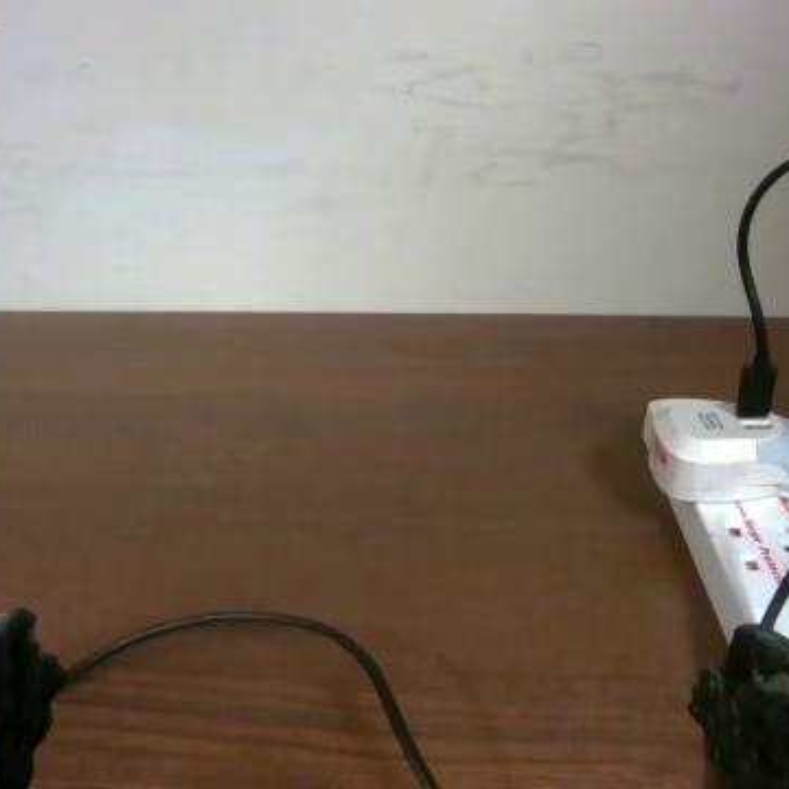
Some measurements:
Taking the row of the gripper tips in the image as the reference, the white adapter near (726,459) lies above it.
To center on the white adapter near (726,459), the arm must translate right.
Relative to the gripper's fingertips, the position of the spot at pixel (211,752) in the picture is lower.
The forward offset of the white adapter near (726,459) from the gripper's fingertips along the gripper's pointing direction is 22.3 cm.
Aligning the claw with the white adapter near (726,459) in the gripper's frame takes 16.1 cm to the right and 9.8 cm down.
